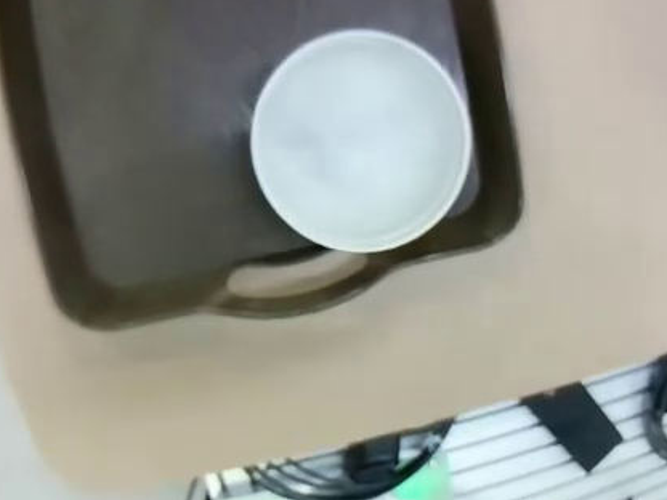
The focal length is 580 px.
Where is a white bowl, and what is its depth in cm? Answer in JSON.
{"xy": [361, 141], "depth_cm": 32.3}
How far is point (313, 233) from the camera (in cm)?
32.2
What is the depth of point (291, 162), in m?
0.32
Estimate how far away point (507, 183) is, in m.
0.33
